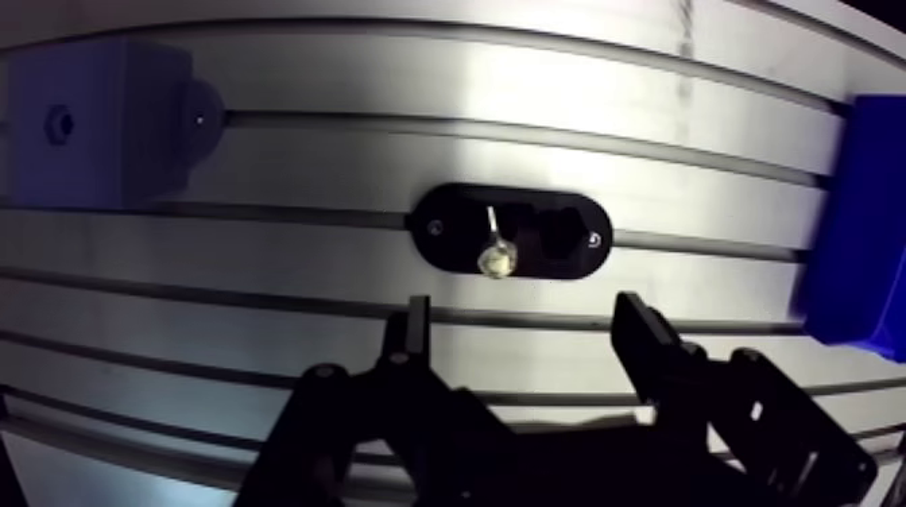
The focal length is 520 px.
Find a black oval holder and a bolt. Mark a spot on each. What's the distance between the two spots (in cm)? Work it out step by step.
Black oval holder: at (554, 223), depth ≈ 23.9 cm
Bolt: at (436, 225), depth ≈ 25.6 cm
Gap in the image plane ≈ 5.6 cm
Depth gap = 25.6 - 23.9 = 1.7 cm
Distance = sqrt(gap in the image plane^2 + depth gap^2) = sqrt(5.6^2 + 1.7^2) = 5.9 cm
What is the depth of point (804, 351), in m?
0.291
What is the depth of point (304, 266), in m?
0.273
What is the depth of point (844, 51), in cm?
23.7
